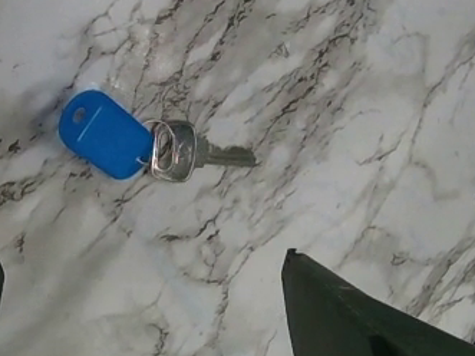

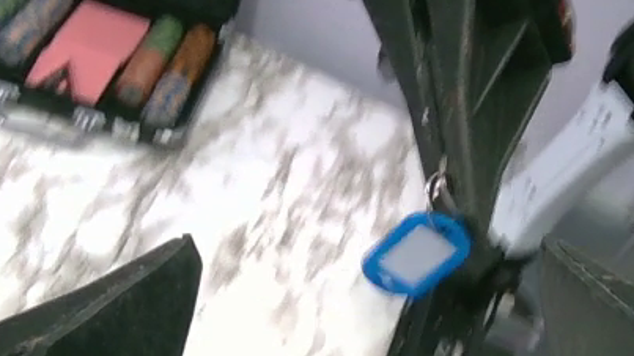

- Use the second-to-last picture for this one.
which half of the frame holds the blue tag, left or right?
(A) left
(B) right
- A
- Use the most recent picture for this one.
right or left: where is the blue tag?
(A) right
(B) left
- A
